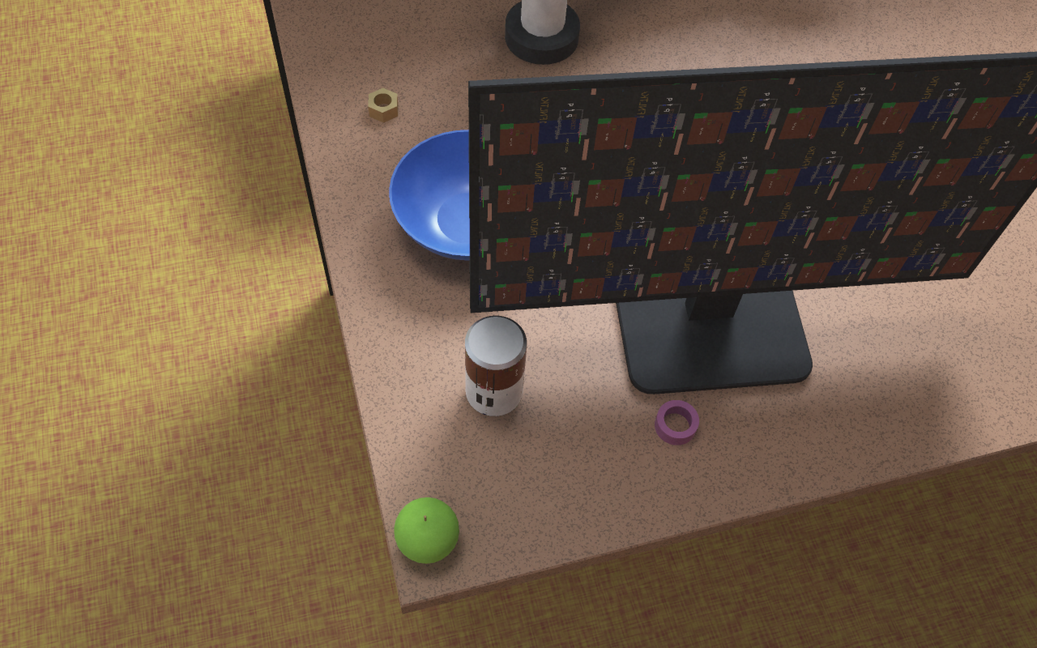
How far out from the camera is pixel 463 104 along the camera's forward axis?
1.421 m

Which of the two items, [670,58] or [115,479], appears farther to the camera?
[115,479]

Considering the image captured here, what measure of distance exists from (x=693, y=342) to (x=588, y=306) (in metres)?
0.133

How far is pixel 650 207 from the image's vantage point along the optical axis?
102.1 cm

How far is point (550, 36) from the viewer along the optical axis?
1.443 metres

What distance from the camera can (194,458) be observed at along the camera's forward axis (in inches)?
80.29

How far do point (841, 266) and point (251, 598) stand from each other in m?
1.270

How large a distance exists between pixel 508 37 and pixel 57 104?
1.504 m

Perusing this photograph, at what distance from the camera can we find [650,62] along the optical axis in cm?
147.3

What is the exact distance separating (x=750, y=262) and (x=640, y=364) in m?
0.180

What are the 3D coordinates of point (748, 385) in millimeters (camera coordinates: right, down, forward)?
(268, 71, 1208)

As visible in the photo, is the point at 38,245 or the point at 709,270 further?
the point at 38,245

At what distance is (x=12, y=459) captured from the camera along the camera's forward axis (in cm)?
202.4

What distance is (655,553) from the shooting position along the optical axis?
6.483 feet

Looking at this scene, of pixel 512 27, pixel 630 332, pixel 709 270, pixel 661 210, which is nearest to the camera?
pixel 661 210

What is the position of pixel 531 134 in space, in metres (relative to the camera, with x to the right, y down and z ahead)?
(0.011, -0.166, 0.908)

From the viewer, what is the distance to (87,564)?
1926 millimetres

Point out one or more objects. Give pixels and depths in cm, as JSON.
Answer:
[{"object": "nut", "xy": [381, 99], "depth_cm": 140.7}]
